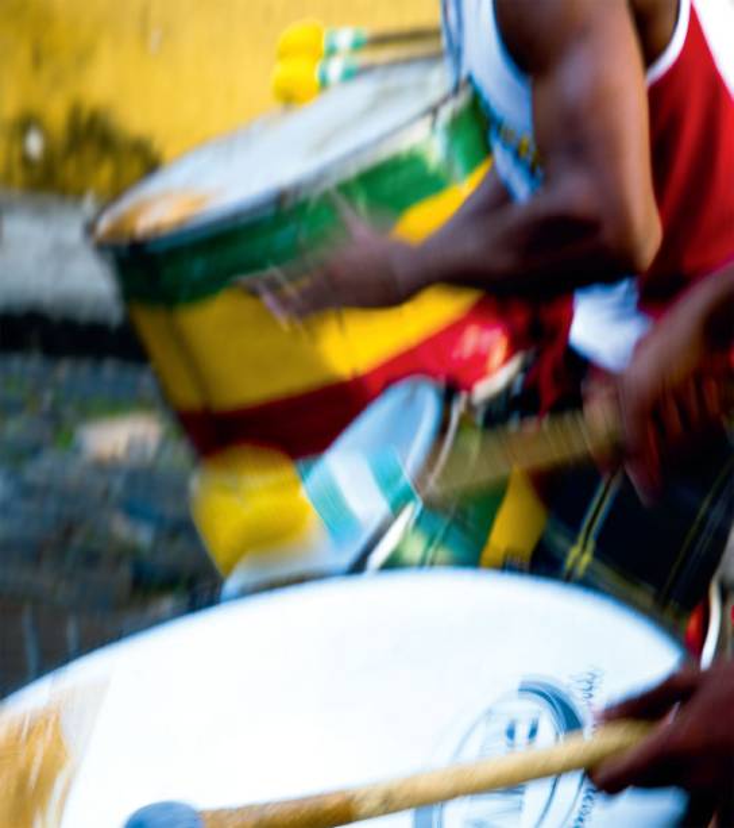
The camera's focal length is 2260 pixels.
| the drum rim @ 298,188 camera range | 8.4 ft. |
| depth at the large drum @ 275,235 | 8.5 ft. |
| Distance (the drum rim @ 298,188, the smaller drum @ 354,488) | 1.2 ft. |
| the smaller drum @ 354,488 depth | 7.9 ft. |
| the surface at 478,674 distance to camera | 7.4 ft. |
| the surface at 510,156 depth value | 8.4 ft. |
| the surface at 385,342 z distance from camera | 8.6 ft. |
